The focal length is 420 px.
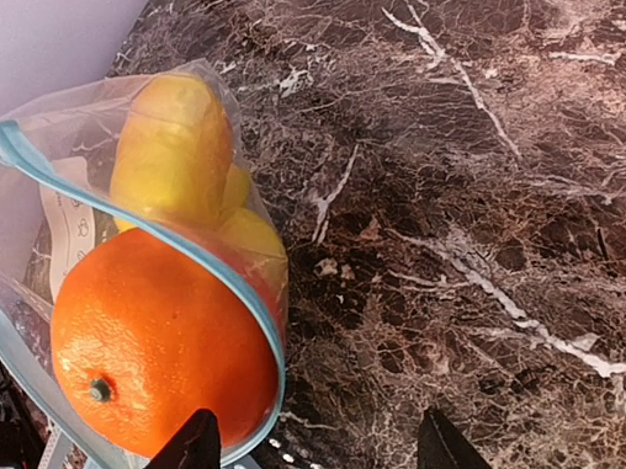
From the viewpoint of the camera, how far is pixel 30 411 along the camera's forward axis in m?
0.44

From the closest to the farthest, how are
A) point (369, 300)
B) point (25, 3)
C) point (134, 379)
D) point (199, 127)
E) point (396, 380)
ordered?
1. point (134, 379)
2. point (199, 127)
3. point (396, 380)
4. point (369, 300)
5. point (25, 3)

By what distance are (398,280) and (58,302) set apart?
0.579ft

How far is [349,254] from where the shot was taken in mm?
256

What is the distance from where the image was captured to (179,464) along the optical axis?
7.0 cm

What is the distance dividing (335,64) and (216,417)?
277 millimetres

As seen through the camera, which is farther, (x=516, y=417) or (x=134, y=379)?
(x=516, y=417)

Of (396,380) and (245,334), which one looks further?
(396,380)

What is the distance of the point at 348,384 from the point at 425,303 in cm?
6.5

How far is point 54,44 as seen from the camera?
52.3 centimetres

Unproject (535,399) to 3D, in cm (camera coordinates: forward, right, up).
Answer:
(17.7, 10.8, -8.2)

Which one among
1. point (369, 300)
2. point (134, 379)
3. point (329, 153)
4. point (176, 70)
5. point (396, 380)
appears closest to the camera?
point (134, 379)

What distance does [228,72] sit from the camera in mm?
379

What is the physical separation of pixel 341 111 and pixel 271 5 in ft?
0.58

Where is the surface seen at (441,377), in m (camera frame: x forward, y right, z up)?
(0.206, 0.067, -0.075)

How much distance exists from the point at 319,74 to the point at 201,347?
0.863ft

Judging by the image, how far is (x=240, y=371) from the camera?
0.11 meters

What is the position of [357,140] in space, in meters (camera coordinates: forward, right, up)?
(0.276, 0.030, 0.062)

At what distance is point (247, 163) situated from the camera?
326 millimetres

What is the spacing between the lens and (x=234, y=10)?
411 mm

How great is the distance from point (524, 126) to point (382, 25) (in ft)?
0.47

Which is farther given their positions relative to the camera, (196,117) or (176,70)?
(176,70)

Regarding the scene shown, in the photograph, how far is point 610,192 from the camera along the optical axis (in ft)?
0.59
